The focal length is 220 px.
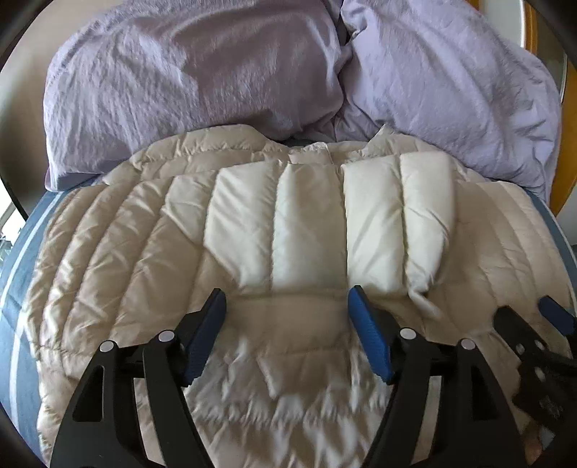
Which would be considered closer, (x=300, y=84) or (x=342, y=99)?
(x=300, y=84)

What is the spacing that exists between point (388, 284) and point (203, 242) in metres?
0.112

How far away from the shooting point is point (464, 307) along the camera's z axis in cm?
9.9

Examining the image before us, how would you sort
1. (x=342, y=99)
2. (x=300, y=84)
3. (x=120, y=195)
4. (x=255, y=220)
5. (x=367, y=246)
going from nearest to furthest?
1. (x=367, y=246)
2. (x=255, y=220)
3. (x=120, y=195)
4. (x=300, y=84)
5. (x=342, y=99)

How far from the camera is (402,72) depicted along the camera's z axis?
191 millimetres

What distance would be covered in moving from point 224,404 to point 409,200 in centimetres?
13.9

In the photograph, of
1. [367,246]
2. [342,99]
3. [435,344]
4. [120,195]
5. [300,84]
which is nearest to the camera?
[435,344]

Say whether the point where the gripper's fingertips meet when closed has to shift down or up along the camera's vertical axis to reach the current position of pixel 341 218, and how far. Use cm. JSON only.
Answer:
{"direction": "up", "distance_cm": 4.3}

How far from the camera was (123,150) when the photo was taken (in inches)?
8.96

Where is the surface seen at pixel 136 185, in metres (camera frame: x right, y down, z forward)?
(-0.151, -0.048, 0.179)

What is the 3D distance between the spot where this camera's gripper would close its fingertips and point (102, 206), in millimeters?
182

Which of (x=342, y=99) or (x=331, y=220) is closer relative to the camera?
(x=331, y=220)

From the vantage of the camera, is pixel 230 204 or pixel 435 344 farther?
pixel 230 204

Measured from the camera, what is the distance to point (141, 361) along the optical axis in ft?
0.193

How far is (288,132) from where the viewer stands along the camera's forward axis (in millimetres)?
267

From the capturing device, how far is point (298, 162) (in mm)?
200

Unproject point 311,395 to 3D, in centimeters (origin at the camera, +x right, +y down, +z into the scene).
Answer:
(1.0, 7.2, 7.8)

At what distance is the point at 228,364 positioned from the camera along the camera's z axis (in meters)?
0.087

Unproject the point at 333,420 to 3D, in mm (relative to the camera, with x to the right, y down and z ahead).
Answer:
(20, 81, 69)

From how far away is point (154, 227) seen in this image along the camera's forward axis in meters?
0.140

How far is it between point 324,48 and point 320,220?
249mm

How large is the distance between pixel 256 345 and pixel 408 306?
0.078m

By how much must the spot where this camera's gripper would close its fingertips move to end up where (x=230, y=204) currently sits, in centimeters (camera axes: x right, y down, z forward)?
(-3.6, -5.3, 0.6)

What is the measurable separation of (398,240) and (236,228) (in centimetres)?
9.1

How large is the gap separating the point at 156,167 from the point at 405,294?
0.781 feet

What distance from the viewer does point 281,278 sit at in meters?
0.116

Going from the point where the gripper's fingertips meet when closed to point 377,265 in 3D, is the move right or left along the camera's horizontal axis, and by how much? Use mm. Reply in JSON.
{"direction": "right", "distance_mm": 44}
